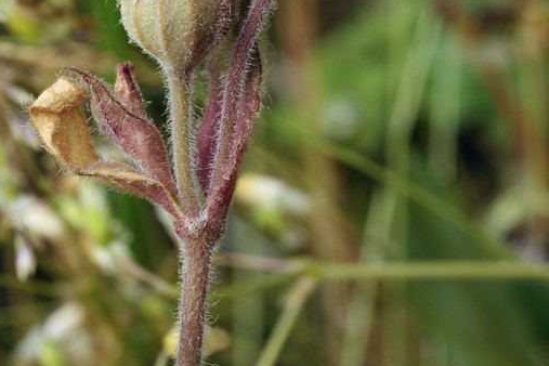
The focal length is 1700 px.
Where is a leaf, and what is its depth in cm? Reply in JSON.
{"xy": [79, 145], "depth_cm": 13.5}
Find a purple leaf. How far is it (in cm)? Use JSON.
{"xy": [129, 122], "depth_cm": 13.6}
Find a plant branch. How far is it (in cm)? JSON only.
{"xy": [252, 37], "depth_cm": 13.2}
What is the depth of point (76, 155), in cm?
13.5
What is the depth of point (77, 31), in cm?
17.8
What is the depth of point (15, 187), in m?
0.179
